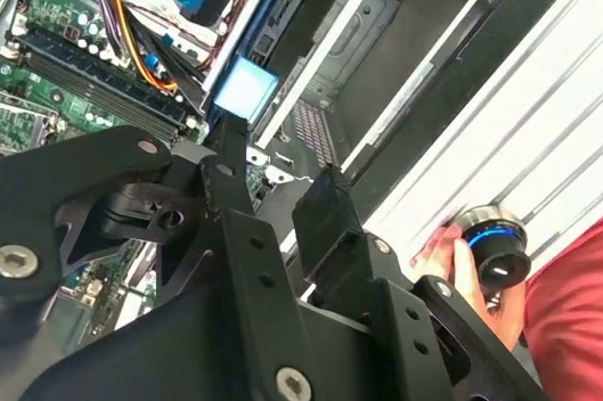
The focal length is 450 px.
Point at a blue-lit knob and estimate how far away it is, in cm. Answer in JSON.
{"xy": [490, 250], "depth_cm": 39.8}
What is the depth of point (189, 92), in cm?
29.6
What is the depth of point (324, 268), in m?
0.126
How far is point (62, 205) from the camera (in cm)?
7.8
